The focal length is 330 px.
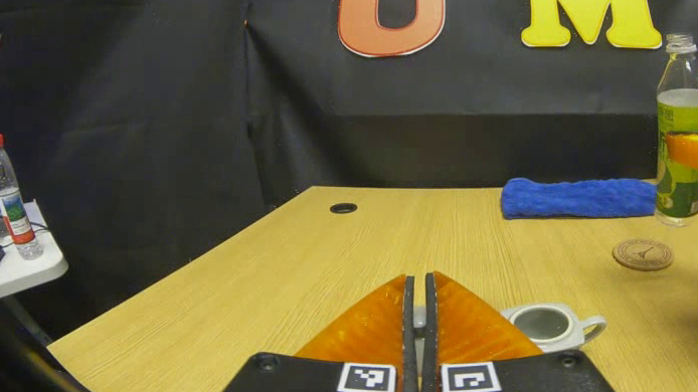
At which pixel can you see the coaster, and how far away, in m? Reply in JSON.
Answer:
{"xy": [643, 253], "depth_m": 0.275}

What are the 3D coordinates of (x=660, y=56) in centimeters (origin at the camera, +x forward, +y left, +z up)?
(37.1, -64.4, 31.2)

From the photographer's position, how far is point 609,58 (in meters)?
0.44

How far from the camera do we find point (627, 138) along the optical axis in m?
0.48

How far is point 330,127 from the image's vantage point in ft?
2.55

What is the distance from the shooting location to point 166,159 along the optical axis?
2.278ft

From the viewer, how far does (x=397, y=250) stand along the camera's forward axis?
0.45 metres

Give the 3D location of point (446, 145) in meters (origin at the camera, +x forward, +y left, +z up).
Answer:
(0.669, -0.211, 0.124)

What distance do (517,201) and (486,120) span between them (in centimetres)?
22.1

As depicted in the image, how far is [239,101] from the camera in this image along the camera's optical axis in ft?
2.65

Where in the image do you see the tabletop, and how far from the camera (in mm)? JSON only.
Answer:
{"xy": [256, 281], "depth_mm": 382}

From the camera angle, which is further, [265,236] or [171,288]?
[265,236]

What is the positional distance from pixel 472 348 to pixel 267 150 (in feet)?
2.78

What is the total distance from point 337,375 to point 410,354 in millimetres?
27

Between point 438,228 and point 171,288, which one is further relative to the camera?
point 438,228

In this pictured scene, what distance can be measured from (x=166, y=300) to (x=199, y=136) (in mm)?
542

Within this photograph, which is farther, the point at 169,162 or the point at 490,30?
the point at 169,162

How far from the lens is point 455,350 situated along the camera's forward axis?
8.9cm

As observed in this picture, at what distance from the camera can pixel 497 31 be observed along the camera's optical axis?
21.40 inches

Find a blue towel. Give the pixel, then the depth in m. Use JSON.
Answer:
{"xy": [578, 198], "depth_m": 0.459}
